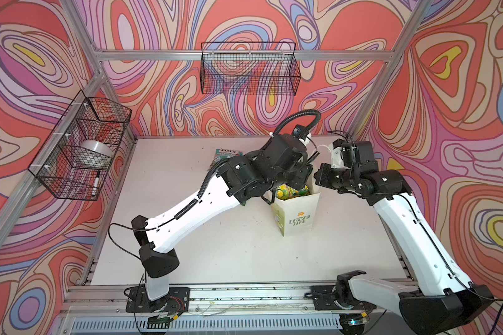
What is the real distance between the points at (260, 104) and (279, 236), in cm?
62.8
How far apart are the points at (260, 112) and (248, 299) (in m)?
0.83
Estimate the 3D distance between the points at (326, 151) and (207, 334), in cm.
66.5
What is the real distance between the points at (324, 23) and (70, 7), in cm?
90.2
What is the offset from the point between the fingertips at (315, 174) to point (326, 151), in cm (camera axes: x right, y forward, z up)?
1.2, -6.3, 7.8
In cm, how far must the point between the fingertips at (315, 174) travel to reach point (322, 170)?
11.1
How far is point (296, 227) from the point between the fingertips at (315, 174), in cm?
20.7
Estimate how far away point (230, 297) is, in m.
0.76
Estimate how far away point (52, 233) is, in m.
0.71
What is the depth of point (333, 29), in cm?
87.9
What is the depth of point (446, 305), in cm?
36.4
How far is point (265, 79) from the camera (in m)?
1.05
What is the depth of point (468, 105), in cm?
64.4
